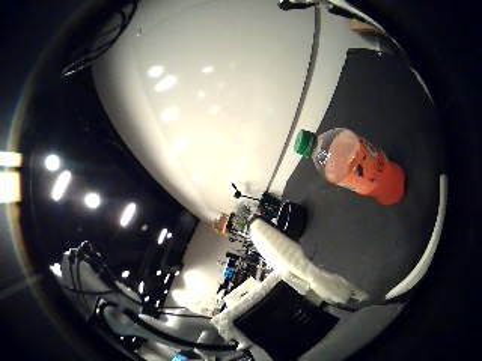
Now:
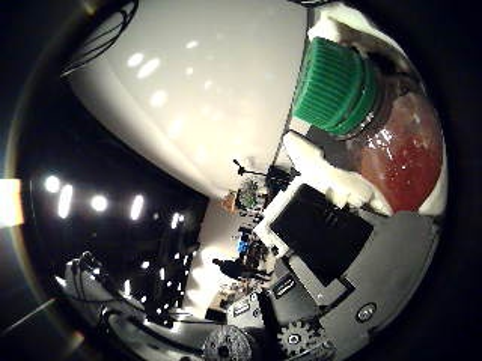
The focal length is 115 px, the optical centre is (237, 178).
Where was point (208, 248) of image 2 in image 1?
[192, 271]
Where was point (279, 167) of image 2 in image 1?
[272, 194]
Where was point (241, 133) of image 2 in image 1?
[242, 161]
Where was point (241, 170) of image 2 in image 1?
[237, 194]
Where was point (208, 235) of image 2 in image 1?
[193, 257]
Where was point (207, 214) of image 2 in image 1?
[195, 235]
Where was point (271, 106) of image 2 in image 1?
[270, 142]
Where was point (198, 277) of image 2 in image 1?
[177, 298]
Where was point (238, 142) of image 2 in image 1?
[238, 168]
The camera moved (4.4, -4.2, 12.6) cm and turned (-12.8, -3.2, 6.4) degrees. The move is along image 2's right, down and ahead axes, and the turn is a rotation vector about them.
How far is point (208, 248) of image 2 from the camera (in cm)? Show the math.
In image 1: (192, 271)
Lens distortion: too large to triangulate
Depth by eye ≈ 615.4 cm
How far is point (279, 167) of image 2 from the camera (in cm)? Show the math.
In image 1: (272, 194)
Lens distortion: small
Without the rotation = (272, 194) rotated by (12.8, 3.2, -6.4) degrees = (279, 164)
Disparity in y = 164 − 167 = -3 px, too small to triangulate
Depth by eye ≈ 125.0 cm
